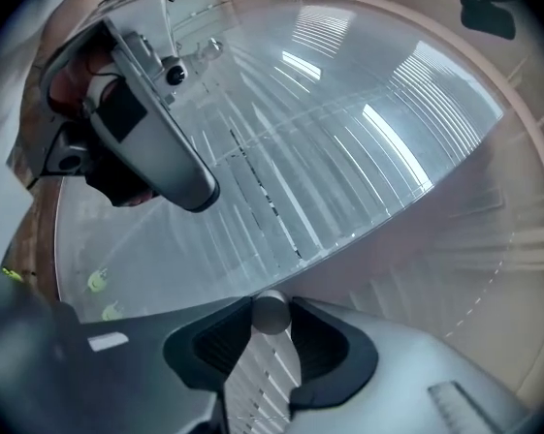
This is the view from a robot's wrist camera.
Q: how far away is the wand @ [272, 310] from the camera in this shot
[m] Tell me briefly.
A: The depth of the wand @ [272, 310] is 0.095 meters.
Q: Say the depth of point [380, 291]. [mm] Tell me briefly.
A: Relative to the camera, point [380, 291] sits at a depth of 120 millimeters.
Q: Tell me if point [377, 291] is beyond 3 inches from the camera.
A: Yes.
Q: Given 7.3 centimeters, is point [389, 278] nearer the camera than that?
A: No.
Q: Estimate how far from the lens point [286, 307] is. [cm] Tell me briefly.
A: From the lens, point [286, 307] is about 9.5 centimeters away.
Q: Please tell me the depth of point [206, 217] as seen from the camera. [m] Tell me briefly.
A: In this image, the depth of point [206, 217] is roughly 0.160 meters.
